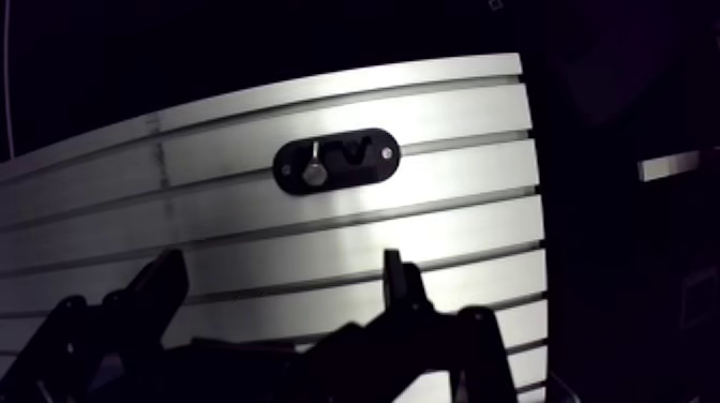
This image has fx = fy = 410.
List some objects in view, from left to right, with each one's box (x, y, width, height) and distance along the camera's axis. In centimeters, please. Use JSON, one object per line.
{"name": "black oval plate", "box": [272, 129, 130, 66], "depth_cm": 32.4}
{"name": "silver metal bolt", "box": [302, 141, 26, 45], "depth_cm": 28.8}

